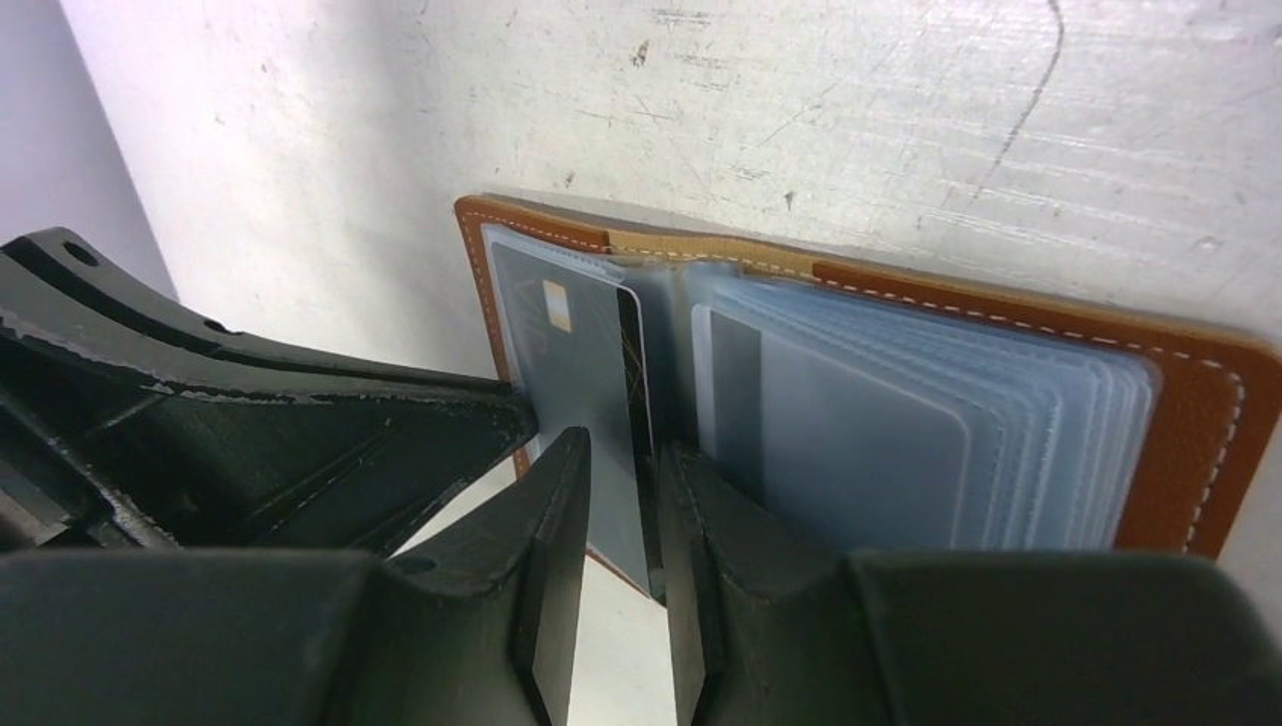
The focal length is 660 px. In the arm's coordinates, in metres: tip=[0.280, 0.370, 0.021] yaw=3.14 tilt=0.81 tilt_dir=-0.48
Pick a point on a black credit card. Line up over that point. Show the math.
Black credit card: pixel (582, 378)
Spot straight below the gripper: (623, 442)
Gap right in the image ≈ -0.014 m
Gap up in the image ≈ 0.010 m
Image right, in the arm's axes = (cos(yaw), sin(yaw)) = (cos(3.14), sin(3.14)) = (-1.000, 0.002)
Image up, in the arm's axes = (-sin(yaw), cos(yaw)) = (-0.002, -1.000)
Move = gap right * image right + gap up * image up = -0.014 * (-1.000, 0.002) + 0.010 * (-0.002, -1.000) = (0.014, -0.010) m
New position = tip + move = (0.280, 0.370) + (0.014, -0.010) = (0.294, 0.360) m
Distance to move = sqrt(0.014^2 + (-0.010)^2) = 0.017 m
Lined up before the move (within 0.02 m)? 0.017 < 0.02, so yes
